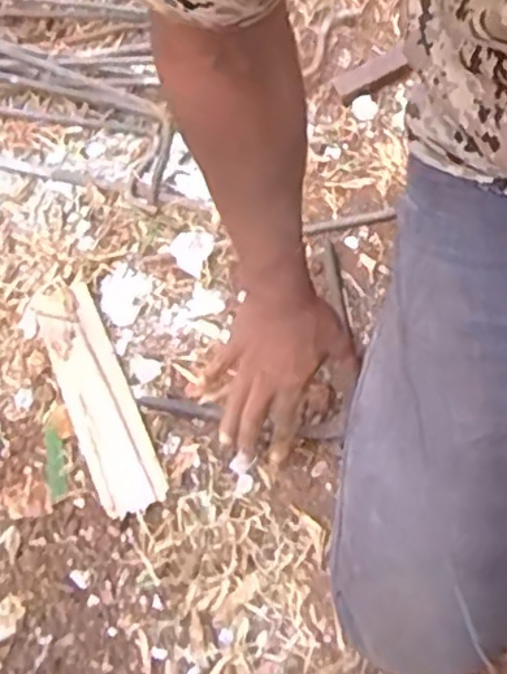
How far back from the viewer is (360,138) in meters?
0.825

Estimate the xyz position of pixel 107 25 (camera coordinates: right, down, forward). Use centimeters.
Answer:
(-19.2, -40.8, 99.3)

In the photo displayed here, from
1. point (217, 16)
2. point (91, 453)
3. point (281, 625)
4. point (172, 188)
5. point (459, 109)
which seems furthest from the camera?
point (172, 188)

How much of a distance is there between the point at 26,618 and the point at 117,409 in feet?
0.633

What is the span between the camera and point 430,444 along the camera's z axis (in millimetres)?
478

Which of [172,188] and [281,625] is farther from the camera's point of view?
[172,188]

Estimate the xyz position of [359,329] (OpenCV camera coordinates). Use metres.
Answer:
(0.103, -0.008, 0.742)

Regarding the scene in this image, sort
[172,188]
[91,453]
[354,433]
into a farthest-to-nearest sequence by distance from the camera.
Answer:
[172,188] > [91,453] > [354,433]

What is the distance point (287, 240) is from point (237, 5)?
0.206m

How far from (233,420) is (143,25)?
0.578m

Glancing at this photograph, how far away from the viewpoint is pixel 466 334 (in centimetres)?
46.2

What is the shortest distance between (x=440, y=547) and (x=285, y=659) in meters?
0.225

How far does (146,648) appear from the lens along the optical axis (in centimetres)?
66.5

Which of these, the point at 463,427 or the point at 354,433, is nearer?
the point at 463,427

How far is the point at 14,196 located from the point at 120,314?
0.713 feet

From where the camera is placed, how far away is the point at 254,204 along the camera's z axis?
49.3 cm

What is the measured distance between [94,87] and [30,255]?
0.783 ft

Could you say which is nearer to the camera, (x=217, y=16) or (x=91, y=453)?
(x=217, y=16)

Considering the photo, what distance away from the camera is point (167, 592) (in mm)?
679

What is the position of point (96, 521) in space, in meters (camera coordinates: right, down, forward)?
(-0.140, 0.164, 0.717)

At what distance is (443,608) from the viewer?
500mm

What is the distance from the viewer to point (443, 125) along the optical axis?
1.452 ft

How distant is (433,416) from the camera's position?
47.8cm
